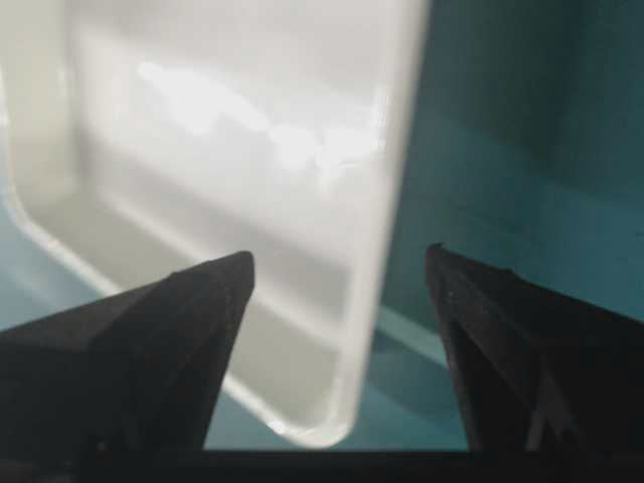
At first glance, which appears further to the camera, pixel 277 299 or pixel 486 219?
pixel 277 299

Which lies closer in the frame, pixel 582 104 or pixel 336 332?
pixel 582 104

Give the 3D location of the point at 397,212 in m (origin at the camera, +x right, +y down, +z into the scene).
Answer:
(0.031, -0.015, 0.252)

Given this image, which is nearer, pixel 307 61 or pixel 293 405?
pixel 307 61

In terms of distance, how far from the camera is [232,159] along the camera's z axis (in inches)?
12.07

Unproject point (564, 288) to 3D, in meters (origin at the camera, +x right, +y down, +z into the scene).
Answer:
(0.081, 0.012, 0.216)

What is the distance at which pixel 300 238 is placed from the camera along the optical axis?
29.3 cm

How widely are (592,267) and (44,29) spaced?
32.0 cm

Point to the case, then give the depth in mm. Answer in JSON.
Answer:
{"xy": [221, 131], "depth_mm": 306}

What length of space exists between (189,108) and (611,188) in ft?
0.653

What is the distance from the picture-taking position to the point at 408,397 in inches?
11.01

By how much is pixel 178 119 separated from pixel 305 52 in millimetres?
94

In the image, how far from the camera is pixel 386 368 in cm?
28.3

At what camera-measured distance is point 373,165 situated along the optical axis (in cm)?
25.1

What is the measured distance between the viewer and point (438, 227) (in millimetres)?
242

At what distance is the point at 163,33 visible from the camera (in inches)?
12.26

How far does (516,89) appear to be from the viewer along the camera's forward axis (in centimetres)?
20.5

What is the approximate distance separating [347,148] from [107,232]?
0.210 meters
